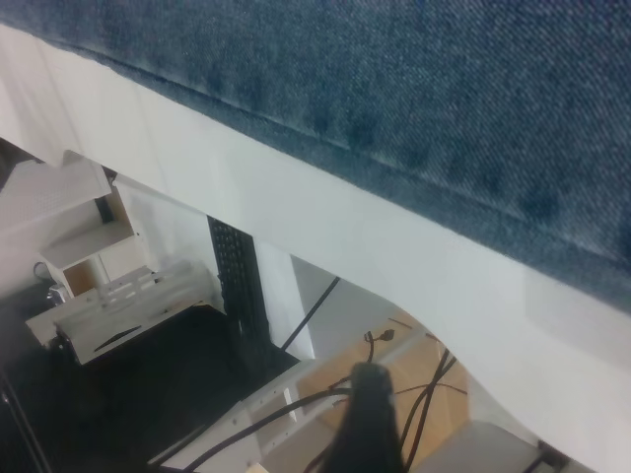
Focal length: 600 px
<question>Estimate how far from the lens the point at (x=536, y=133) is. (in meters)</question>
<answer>0.12 meters</answer>
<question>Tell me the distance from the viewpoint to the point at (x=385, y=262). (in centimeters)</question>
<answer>18 centimeters</answer>
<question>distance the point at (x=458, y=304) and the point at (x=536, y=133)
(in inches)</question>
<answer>2 inches</answer>
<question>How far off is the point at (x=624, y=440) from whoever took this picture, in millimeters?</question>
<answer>144 millimeters</answer>
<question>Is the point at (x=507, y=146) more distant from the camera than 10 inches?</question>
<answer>No</answer>
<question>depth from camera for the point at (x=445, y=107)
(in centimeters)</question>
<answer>14 centimeters</answer>
